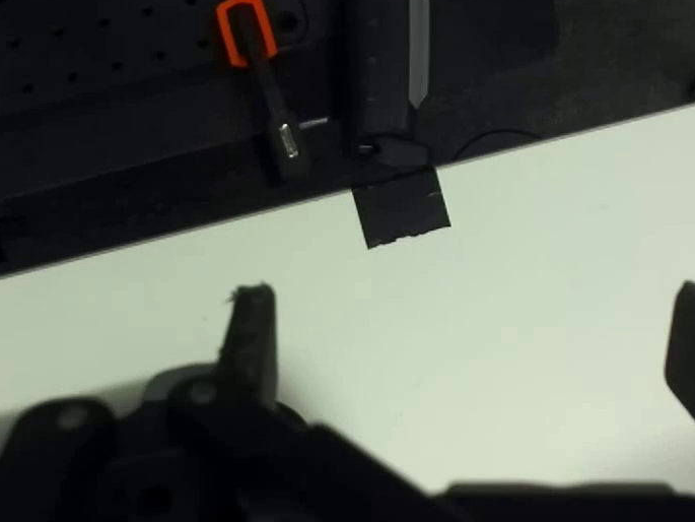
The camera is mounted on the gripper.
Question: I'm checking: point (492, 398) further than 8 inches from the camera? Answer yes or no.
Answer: Yes.

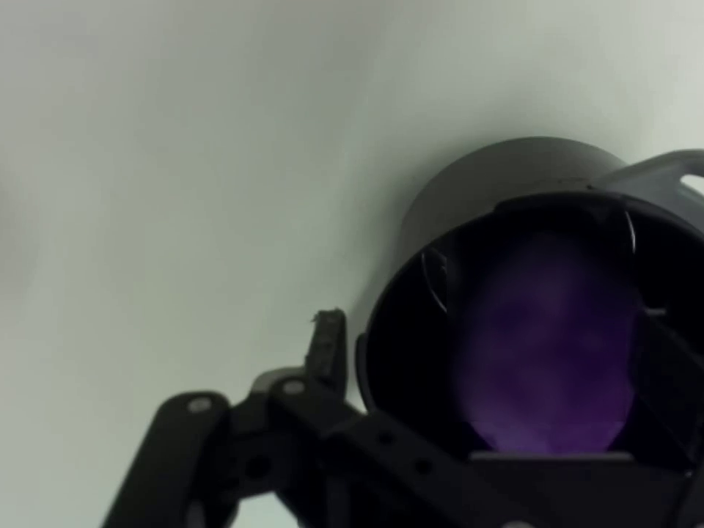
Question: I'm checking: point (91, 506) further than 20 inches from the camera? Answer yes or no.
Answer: No.

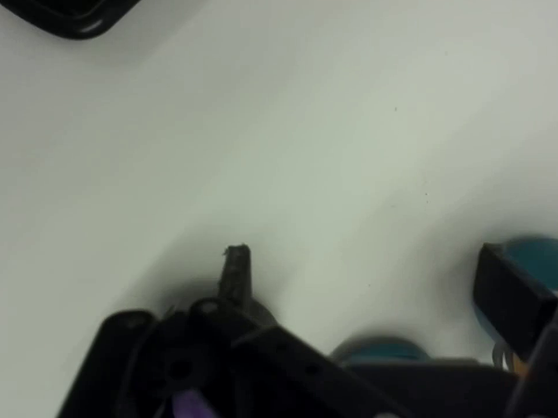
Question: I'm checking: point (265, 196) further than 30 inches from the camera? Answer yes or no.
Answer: No.

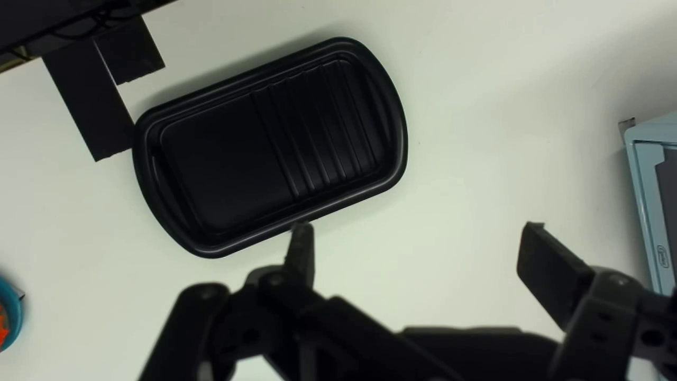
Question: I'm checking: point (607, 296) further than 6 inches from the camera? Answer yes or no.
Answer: No.

